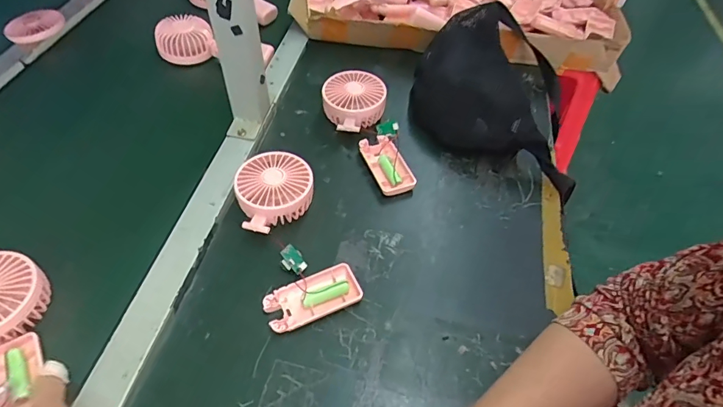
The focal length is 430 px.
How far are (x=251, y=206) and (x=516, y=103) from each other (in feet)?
1.236

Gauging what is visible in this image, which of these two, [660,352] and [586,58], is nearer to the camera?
[660,352]

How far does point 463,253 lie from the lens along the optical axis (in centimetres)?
48.8

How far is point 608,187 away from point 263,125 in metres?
1.636

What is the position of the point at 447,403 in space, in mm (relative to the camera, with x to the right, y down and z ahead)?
(76, 178, 382)

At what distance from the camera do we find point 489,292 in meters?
0.461

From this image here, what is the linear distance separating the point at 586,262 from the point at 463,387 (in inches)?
48.05

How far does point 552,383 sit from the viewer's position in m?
0.341

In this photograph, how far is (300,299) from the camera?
43.2cm

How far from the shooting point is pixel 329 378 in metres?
0.395

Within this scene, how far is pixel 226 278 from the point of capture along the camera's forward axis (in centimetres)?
45.7

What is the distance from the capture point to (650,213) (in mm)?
1785

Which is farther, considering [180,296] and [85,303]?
[85,303]

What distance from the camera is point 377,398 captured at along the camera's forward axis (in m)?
0.384

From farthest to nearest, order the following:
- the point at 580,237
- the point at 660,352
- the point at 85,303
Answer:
the point at 580,237 → the point at 85,303 → the point at 660,352

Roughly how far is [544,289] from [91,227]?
53.1 cm

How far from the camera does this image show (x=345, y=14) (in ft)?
2.474

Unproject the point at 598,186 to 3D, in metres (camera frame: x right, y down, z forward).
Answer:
(0.967, -0.068, 1.751)

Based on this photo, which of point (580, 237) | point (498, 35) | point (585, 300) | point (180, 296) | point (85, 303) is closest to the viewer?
point (585, 300)

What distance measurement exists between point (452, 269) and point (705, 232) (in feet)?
6.129

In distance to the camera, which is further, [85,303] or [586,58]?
[586,58]

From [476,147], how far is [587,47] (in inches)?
12.37

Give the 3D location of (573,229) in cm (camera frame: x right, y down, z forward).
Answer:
(73.9, 9.0, 149.6)
